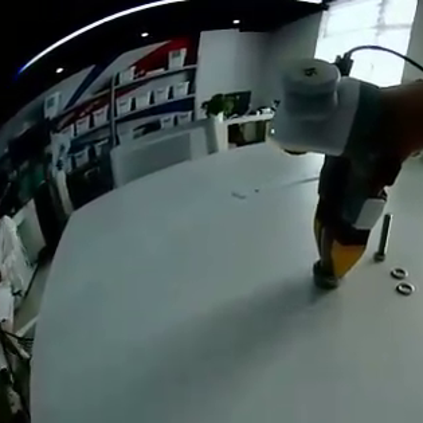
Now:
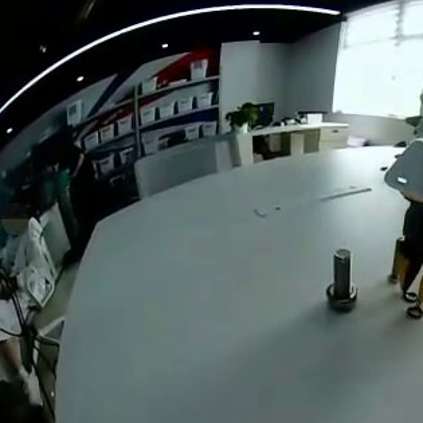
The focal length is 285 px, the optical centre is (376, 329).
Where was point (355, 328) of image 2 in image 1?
[340, 306]
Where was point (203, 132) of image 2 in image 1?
[178, 122]
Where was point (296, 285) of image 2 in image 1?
[277, 264]
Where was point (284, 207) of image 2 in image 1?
[261, 189]
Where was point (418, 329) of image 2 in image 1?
[406, 306]
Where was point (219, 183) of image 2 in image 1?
[195, 168]
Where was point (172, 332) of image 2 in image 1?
[147, 316]
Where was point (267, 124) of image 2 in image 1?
[243, 113]
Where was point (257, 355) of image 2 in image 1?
[238, 335]
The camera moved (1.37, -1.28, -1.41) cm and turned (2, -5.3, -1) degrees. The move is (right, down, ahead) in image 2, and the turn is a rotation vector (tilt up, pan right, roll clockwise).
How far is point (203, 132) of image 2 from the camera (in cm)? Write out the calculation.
Match in image 1: (178, 122)
Lens distortion: too large to triangulate
Depth ~ 301.7 cm
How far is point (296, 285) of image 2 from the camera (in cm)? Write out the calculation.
Match in image 1: (277, 264)
Lens distortion: too large to triangulate
Depth ~ 34.4 cm
